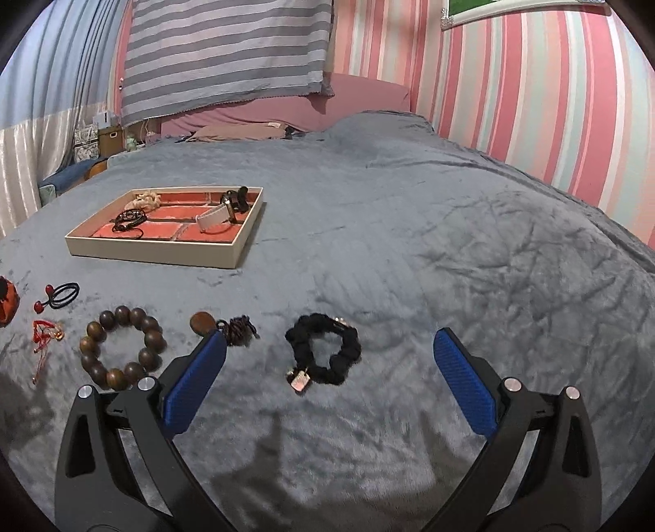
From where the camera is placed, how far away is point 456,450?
0.435 ft

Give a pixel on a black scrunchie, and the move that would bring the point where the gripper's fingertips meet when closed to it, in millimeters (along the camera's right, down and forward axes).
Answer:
(323, 354), offset (-4, 44, 79)

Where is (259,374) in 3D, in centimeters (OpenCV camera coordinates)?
(-5.4, 9.1, 18.3)

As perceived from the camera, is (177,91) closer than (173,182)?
No

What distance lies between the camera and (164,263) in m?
0.286

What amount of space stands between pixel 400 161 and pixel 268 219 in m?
0.433

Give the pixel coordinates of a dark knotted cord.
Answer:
[223, 326]

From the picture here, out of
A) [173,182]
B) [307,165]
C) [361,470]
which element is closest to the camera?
[361,470]

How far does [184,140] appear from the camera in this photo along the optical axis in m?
1.359

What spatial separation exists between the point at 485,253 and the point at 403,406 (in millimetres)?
233

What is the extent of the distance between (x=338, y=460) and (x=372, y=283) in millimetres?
192

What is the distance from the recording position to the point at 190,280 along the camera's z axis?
26.9cm

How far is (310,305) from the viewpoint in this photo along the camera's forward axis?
0.821 ft

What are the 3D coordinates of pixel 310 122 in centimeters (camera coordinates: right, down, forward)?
(-12.6, -102.8, 168.2)

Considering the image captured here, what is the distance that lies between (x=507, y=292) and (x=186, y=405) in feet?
1.036

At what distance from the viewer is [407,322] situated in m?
0.239

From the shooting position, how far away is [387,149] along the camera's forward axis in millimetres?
768

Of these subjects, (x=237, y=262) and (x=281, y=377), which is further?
(x=237, y=262)

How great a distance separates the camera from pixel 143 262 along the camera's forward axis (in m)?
0.280
